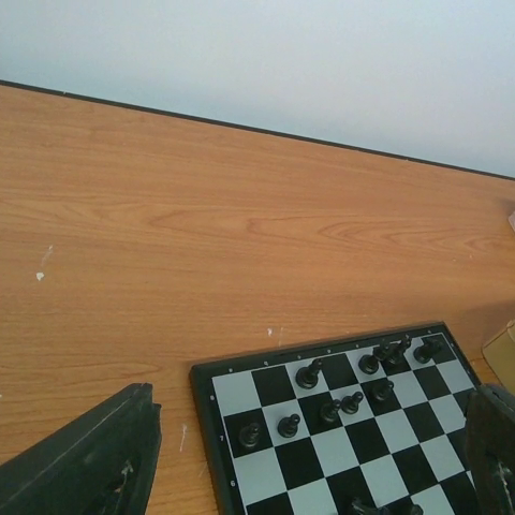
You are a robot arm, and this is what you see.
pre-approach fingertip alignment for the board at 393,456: 67 mm to the right and 219 mm down
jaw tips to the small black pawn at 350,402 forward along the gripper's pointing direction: 198 mm
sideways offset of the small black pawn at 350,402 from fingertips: 32 mm to the right
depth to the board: 342 mm
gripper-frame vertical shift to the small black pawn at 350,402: 186 mm down
